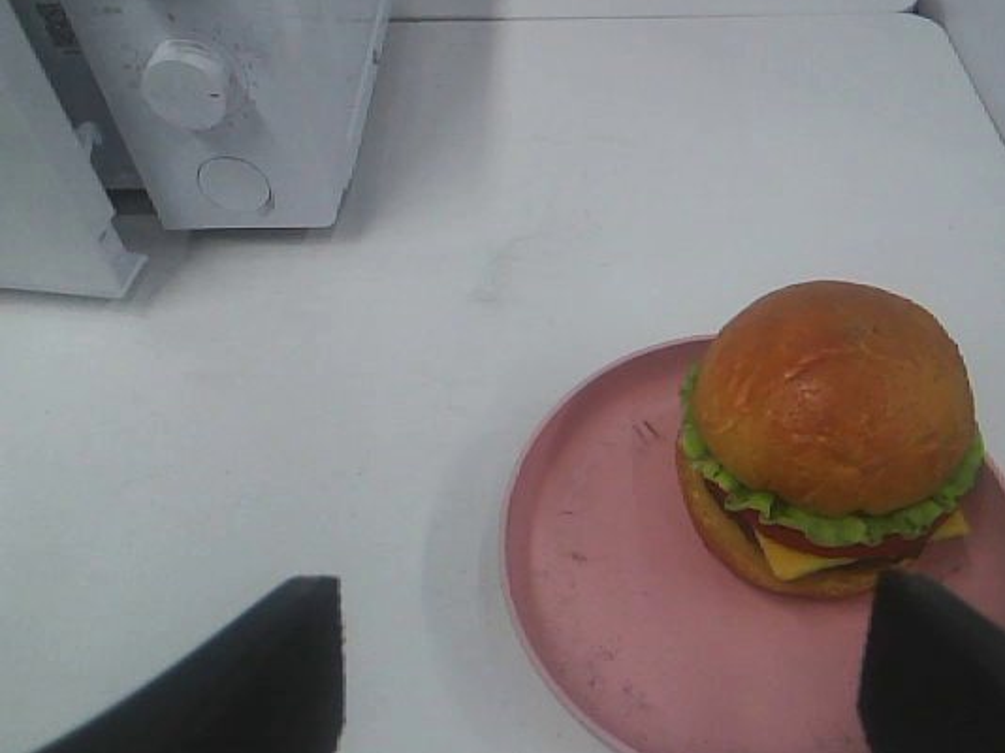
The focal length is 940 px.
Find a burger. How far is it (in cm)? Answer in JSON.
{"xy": [832, 435], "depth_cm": 32.6}
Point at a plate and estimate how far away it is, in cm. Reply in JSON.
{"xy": [603, 605], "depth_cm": 38.1}
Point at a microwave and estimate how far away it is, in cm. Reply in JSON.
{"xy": [209, 95], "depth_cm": 43.2}
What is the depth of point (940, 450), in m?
0.33
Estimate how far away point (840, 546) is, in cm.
33.8
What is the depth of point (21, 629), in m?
0.38
